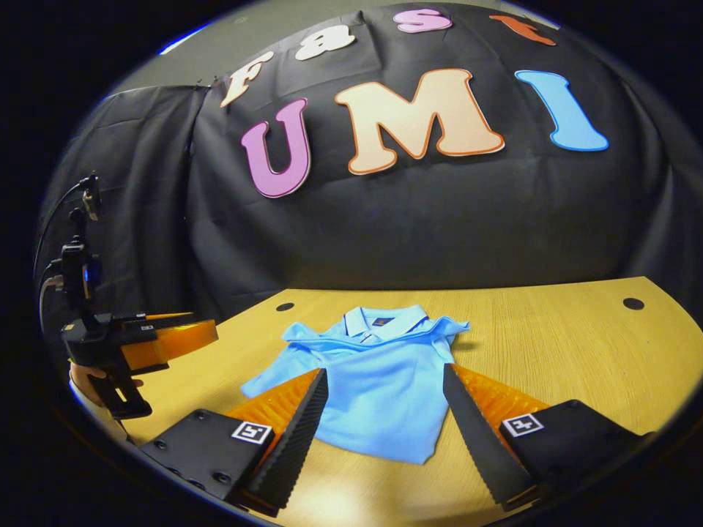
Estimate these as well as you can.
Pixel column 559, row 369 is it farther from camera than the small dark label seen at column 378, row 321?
No.
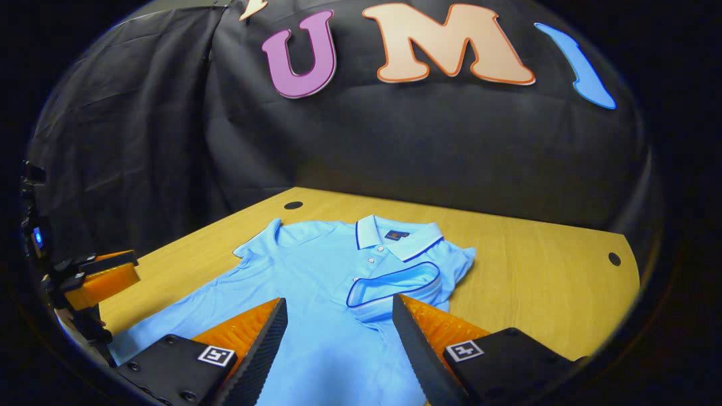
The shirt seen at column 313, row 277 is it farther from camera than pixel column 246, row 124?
No.
